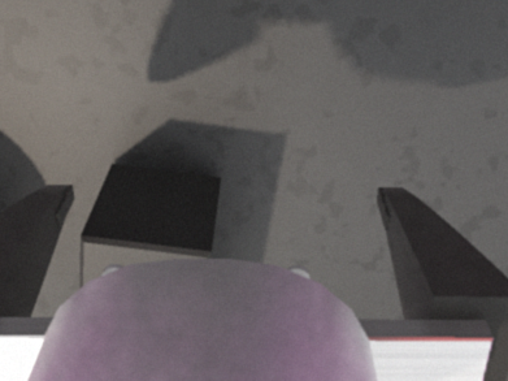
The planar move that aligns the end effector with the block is 0.026 m left and 0.018 m down.
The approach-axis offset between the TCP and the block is 0.013 m.
